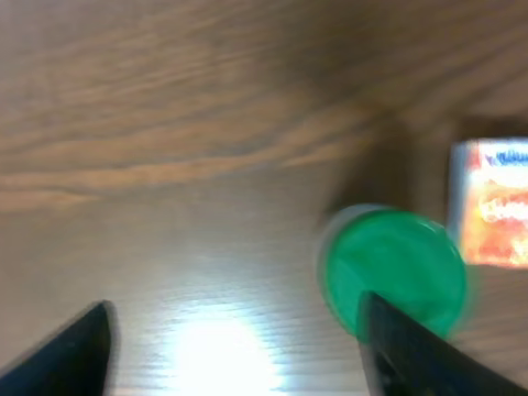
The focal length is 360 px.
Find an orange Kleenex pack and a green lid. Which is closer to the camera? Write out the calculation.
Orange Kleenex pack: pixel (513, 174), depth ≈ 20.3 cm
Green lid: pixel (391, 254), depth ≈ 16.1 cm
Depths: 16.1 < 20.3
Answer: green lid
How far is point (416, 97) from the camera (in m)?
0.240
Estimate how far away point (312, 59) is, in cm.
25.1
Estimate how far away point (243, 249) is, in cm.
26.3
